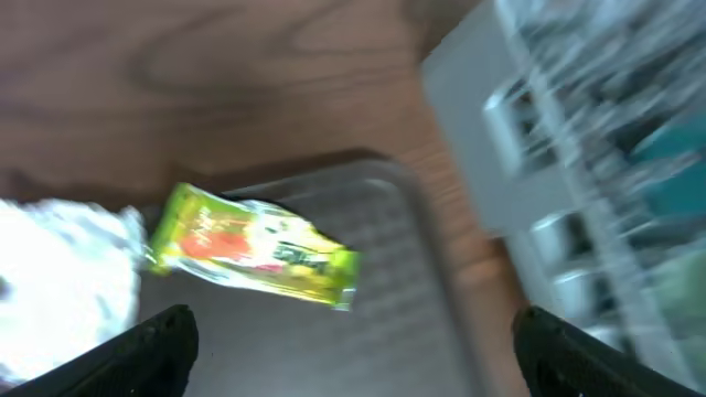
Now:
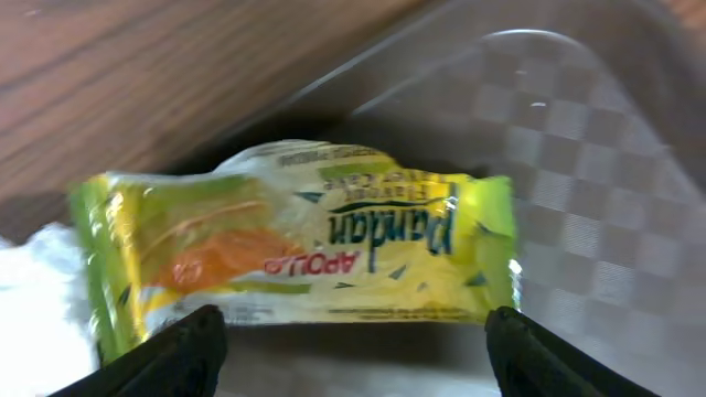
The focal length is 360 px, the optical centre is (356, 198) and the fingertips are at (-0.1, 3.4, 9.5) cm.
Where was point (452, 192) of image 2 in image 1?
[334, 252]
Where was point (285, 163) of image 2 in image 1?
[265, 212]
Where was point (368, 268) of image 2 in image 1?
[285, 272]
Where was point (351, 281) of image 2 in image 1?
[275, 275]
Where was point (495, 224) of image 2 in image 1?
[348, 271]
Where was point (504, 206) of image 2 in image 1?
[355, 265]
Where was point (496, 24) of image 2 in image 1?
[369, 176]
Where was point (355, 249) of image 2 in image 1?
[281, 262]
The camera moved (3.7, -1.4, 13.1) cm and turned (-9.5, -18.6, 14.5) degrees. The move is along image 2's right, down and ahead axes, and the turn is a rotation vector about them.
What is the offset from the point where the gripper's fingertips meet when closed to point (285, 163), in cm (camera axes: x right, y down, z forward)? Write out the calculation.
Same point in image 1: (265, 212)
Lens distortion: small
Corrected for the turn = (265, 212) rotated by (9.5, 18.6, -14.5) degrees = (381, 160)
Disparity in x = 381 − 285 = 96 px
Pixels from centre = 381 − 356 = 25 px
Depth = (focal length × move right − pixels from centre × move ahead) ÷ disparity = (360 × 3.7 − 25 × 13.1) ÷ 96 = (1332 − 327.5) ÷ 96 = 1004.5 ÷ 96 = 10.5 cm
Right of the camera = (x − centre x) × depth ÷ focal length = (285 − 356) × 10.5 ÷ 360 = -2.1 cm
Down from the camera = (y − centre y) × depth ÷ focal length = (163 − 198) × 10.5 ÷ 360 = -1.0 cm
From the fingertips = (right, down, depth) − fingertips = (-2.1, -1.0, 10.5) − (-0.1, 3.4, 9.5) = (-2.0, -4.4, 1.0) cm
Is that point where the fingertips would close? no
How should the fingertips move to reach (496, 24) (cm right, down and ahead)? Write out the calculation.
Same point in image 1: (369, 176)
Lens distortion: small
Corrected for the turn = (369, 176) rotated by (9.5, 18.6, -14.5) degrees = (478, 93)
Disparity in y = 93 − 24 = 69 px
Pixels from centre = 93 − 198 = -105 px
Depth = (focal length × move down − pixels from centre × move ahead) ÷ disparity = (360 × (-1.4) − (-105) × 13.1) ÷ 69 = (-504 − (-1375.5)) ÷ 69 = 871.5 ÷ 69 = 12.6 cm
Right of the camera = (x − centre x) × depth ÷ focal length = (496 − 356) × 12.6 ÷ 360 = 4.9 cm
Down from the camera = (y − centre y) × depth ÷ focal length = (24 − 198) × 12.6 ÷ 360 = -6.1 cm
From the fingertips = (right, down, depth) − fingertips = (4.9, -6.1, 12.6) − (-0.1, 3.4, 9.5) = (5.0, -9.5, 3.1) cm
Is that point where the fingertips would close? no
